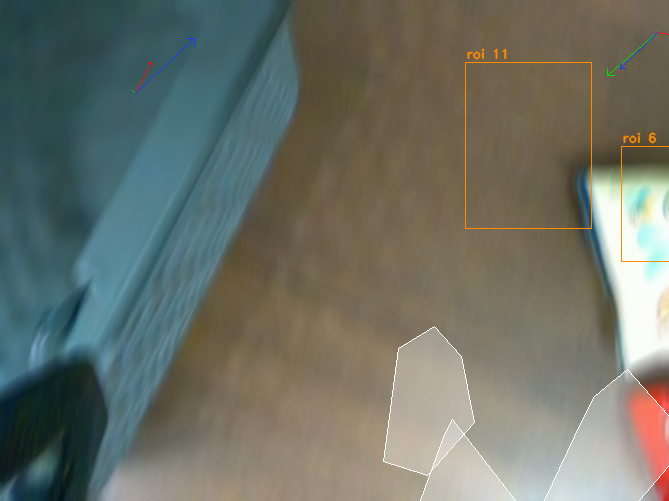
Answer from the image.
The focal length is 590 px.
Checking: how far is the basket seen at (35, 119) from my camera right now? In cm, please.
40.0 cm.
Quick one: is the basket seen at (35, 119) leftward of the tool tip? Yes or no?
Yes.
